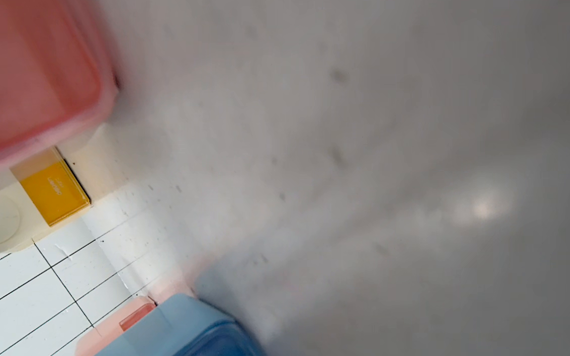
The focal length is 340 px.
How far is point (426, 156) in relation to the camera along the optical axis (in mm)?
32

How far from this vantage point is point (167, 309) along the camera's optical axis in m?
0.127

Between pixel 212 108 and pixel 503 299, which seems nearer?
pixel 503 299

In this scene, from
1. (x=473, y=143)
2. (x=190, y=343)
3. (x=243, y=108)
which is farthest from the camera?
(x=190, y=343)

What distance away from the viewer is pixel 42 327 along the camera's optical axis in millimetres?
615

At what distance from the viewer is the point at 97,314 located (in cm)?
67.2

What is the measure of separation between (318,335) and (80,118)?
0.213ft

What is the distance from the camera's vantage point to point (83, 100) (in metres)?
0.071

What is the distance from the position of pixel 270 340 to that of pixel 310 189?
6.3cm

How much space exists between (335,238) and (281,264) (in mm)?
20

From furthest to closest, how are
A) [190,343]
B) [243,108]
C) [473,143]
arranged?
[190,343], [243,108], [473,143]

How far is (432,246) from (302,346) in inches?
2.03

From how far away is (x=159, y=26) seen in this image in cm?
5.4

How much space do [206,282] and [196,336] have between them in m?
0.022

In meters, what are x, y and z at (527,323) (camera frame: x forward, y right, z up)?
(0.031, 0.022, -0.013)

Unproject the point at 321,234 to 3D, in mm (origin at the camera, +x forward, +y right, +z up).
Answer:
(49, 5, -8)

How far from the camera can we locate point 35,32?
0.214 feet

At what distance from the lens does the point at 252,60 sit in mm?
43

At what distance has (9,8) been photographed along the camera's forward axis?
0.205 feet

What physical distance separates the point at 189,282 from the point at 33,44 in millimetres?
96

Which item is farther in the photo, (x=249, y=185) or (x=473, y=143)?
(x=249, y=185)

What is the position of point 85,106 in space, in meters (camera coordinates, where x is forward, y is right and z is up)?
(0.072, -0.042, 0.014)

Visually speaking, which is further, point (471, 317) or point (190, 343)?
point (190, 343)
